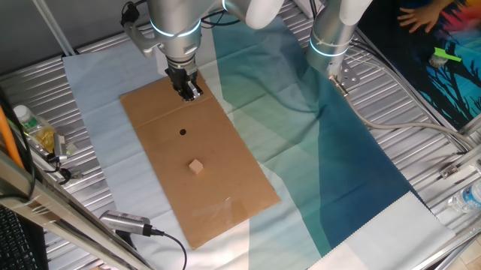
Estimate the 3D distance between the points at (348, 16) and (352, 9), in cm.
2.7
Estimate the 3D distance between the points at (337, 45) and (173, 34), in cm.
56.7
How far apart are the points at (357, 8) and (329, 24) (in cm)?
9.0
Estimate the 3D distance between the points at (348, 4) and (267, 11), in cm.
35.8
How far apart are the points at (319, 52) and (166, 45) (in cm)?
55.6
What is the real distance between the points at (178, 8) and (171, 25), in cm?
4.3
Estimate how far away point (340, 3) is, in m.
0.903
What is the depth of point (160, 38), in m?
0.703
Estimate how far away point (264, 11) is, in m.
0.634
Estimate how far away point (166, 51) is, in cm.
73.2
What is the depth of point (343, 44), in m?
1.051
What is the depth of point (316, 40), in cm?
106.5
